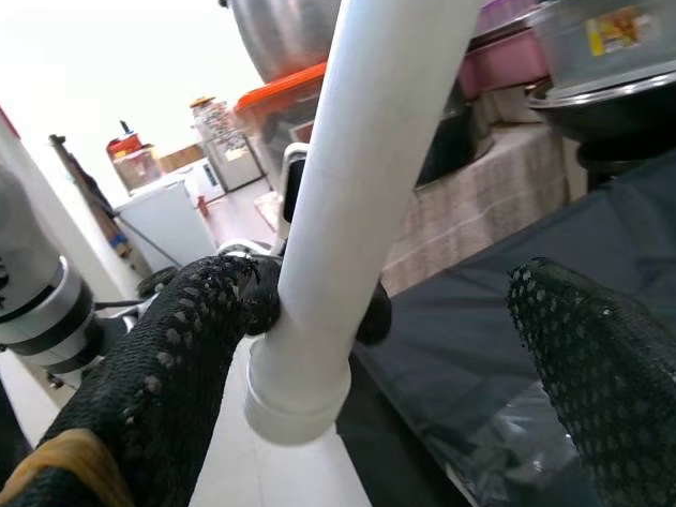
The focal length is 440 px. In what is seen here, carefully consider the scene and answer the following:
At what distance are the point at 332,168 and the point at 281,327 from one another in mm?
42

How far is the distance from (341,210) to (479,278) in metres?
0.40

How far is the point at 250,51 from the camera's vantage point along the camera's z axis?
0.86m

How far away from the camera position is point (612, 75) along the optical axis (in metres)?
0.68

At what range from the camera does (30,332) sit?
0.931 ft

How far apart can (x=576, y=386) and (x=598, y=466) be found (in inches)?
0.48

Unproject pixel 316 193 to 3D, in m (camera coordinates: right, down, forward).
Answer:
(-0.005, -0.014, 0.099)

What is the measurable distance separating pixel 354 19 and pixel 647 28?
28.76 inches

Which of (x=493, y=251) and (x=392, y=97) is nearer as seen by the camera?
(x=392, y=97)

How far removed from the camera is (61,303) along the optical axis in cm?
29.3

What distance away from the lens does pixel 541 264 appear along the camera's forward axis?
0.09m

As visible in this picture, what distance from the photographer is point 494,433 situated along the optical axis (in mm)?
294

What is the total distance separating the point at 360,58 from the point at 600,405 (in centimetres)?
7.5

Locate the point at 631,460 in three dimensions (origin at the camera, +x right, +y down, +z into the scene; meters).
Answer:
(0.042, 0.030, 0.062)

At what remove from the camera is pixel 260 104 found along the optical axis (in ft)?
2.75

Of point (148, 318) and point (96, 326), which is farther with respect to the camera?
point (96, 326)

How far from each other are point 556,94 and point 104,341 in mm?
784

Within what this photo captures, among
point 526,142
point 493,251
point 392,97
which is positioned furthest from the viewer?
point 526,142

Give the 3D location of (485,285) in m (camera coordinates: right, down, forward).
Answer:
(0.154, 0.033, 0.452)

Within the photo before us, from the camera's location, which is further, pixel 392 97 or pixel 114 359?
pixel 392 97

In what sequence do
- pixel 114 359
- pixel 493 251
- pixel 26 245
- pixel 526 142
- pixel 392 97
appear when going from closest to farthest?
pixel 114 359, pixel 392 97, pixel 26 245, pixel 493 251, pixel 526 142

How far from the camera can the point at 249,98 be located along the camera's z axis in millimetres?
822

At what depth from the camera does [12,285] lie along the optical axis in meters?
0.26
